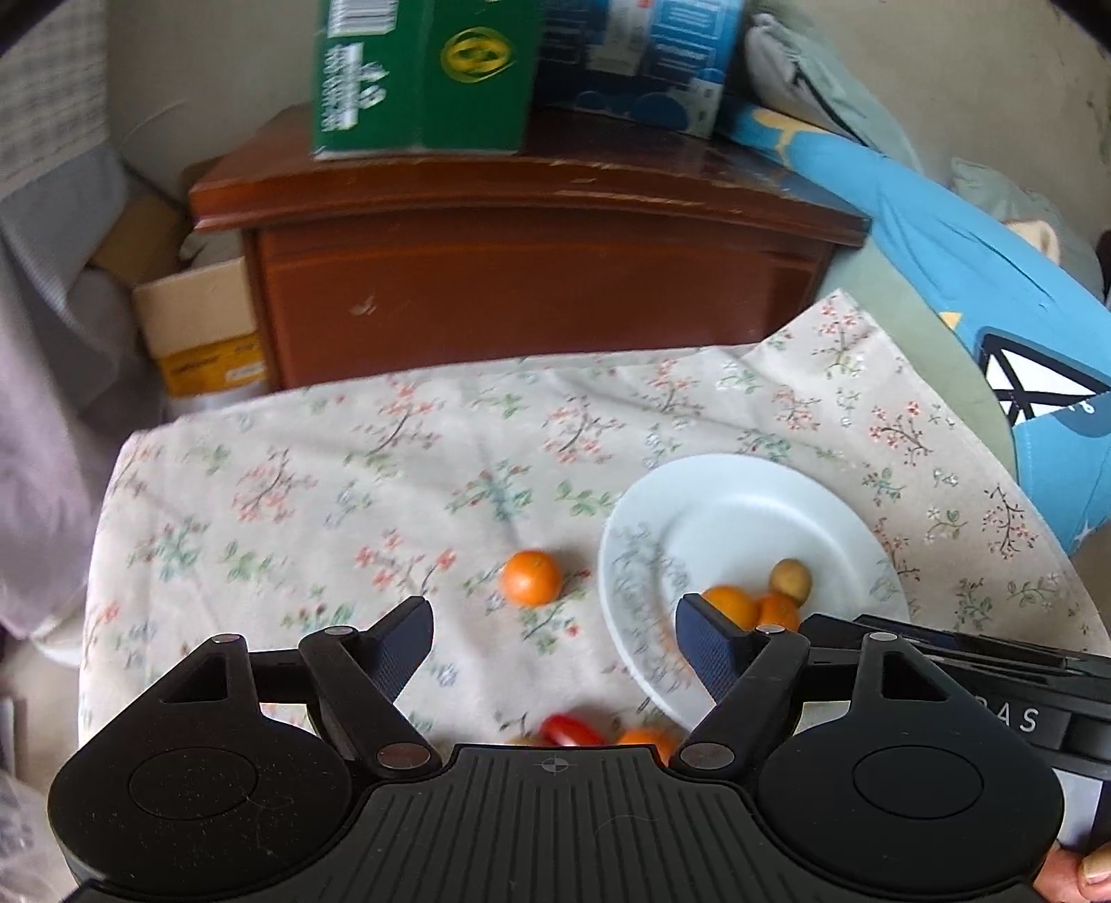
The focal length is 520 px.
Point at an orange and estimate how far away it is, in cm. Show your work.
Location: (530, 575)
Endpoints: (500, 578), (562, 578)
Size in pixels = 562 − 500 = 62 px
Physical size ≈ 3.1 cm
Distance = focal length × physical size / size in pixels = 520 × 3.1 / 62 = 26.0 cm
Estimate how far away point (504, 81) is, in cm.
20.8
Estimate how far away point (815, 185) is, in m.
0.39
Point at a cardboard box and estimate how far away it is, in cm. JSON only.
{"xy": [642, 61], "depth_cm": 38.9}
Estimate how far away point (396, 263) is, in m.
0.28
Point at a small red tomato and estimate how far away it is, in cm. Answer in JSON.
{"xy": [561, 728], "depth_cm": 20.6}
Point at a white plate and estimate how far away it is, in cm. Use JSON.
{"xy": [703, 522], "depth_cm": 30.9}
